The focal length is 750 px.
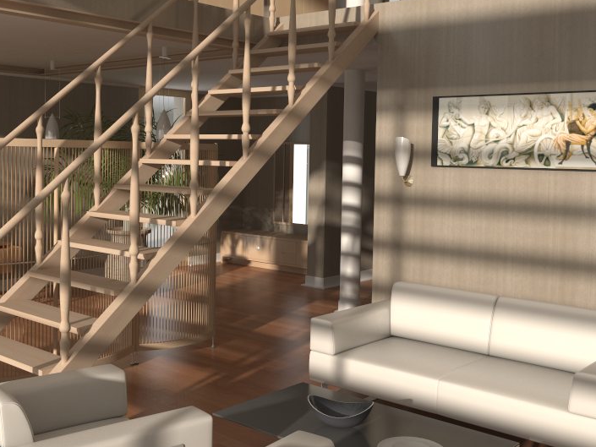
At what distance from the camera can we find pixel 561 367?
14.1 ft

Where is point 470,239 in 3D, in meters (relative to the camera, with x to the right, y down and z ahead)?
(1.17, 0.11, 5.14)

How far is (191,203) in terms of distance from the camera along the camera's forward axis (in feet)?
13.9

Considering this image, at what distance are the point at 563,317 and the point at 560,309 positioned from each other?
0.17 feet

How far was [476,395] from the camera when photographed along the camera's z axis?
3963mm

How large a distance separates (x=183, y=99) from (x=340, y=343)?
6.24 m

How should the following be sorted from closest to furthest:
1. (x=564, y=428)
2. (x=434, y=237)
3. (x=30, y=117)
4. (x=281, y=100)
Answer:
(x=564, y=428), (x=30, y=117), (x=434, y=237), (x=281, y=100)

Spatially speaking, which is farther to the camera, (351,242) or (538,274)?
(351,242)

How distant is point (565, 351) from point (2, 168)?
245 inches

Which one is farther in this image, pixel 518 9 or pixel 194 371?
pixel 194 371

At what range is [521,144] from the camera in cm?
486

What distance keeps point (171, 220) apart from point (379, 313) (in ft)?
5.06

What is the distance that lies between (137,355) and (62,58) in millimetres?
3356

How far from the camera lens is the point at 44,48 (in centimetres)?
659

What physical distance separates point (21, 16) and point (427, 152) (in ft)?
9.35

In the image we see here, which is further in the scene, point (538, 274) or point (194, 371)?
point (194, 371)

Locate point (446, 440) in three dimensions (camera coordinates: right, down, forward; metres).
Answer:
(0.67, 0.98, 3.46)

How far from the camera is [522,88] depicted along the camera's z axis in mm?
4840

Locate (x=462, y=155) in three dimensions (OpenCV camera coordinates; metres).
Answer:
(1.12, -0.46, 5.12)

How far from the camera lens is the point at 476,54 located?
5.02 metres

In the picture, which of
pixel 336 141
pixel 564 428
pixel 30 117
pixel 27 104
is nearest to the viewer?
pixel 564 428

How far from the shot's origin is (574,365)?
13.9 feet

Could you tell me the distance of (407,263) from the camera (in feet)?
18.0
